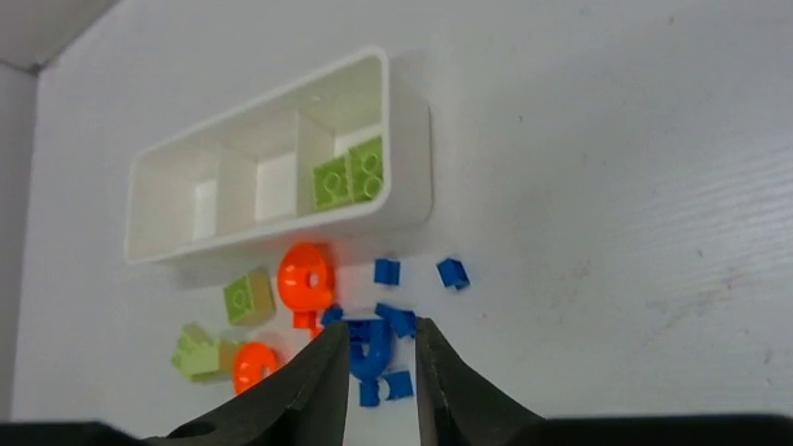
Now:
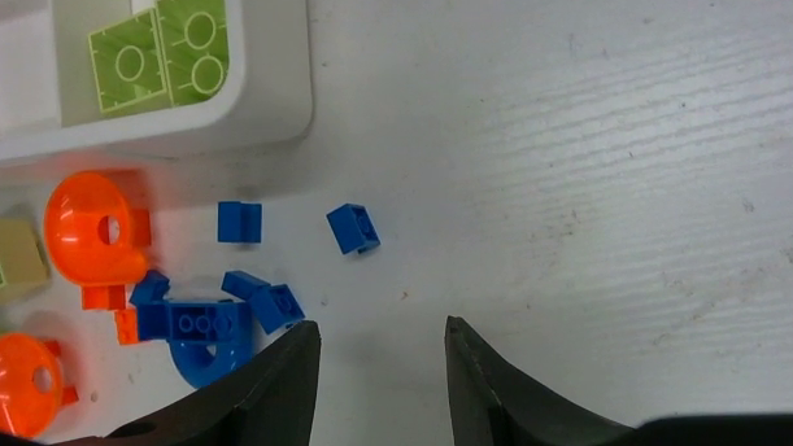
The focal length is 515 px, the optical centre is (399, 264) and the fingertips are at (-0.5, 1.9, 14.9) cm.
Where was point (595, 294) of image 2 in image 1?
[602, 313]
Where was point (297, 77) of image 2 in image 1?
[422, 186]
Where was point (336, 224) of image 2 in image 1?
[442, 271]
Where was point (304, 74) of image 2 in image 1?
[427, 184]
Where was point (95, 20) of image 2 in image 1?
[316, 158]
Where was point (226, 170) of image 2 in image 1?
[380, 241]
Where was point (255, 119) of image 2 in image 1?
[397, 211]
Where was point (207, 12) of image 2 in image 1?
[374, 153]
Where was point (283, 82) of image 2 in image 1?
[414, 189]
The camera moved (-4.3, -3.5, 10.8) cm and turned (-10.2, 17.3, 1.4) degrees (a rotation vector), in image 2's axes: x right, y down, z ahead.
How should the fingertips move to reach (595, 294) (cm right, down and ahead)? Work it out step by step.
In image 1: (602, 313)
Lens distortion: small
Corrected for the turn = (602, 313) rotated by (10.2, -17.3, -1.4) degrees = (437, 217)
Parallax in x = 437 − 595 = -158 px
Pixels from centre = 437 − 399 = 38 px
Depth = (focal length × move right − pixels from centre × move ahead) ÷ parallax = (515 × (-4.3) − 38 × 10.8) ÷ (-158) = (-2214.5 − 410.4) ÷ (-158) = -2624.9 ÷ (-158) = 16.6 cm
Right of the camera = (x − centre x) × depth ÷ focal length = (595 − 399) × 16.6 ÷ 515 = 6.3 cm
Down from the camera = (y − centre y) × depth ÷ focal length = (294 − 264) × 16.6 ÷ 515 = 1.0 cm
From the fingertips = (right, down, depth) − fingertips = (6.3, 1.0, 16.6) − (-0.5, 1.9, 14.9) = (6.8, -0.9, 1.7) cm
Between the fingers? no
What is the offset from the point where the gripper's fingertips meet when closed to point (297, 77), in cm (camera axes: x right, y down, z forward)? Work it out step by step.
In image 1: (422, 186)
Lens distortion: small
Corrected for the turn = (422, 186) rotated by (10.2, -17.3, -1.4) degrees = (257, 85)
Parallax in x = 257 − 297 = -40 px
Pixels from centre = 257 − 399 = -142 px
Depth = (focal length × move right − pixels from centre × move ahead) ÷ parallax = (515 × (-4.3) − (-142) × 10.8) ÷ (-40) = (-2214.5 − (-1533.6)) ÷ (-40) = -680.9 ÷ (-40) = 17.0 cm
Right of the camera = (x − centre x) × depth ÷ focal length = (297 − 399) × 17.0 ÷ 515 = -3.4 cm
Down from the camera = (y − centre y) × depth ÷ focal length = (77 − 264) × 17.0 ÷ 515 = -6.2 cm
From the fingertips = (right, down, depth) − fingertips = (-3.4, -6.2, 17.0) − (-0.5, 1.9, 14.9) = (-2.9, -8.1, 2.1) cm
Between the fingers? no
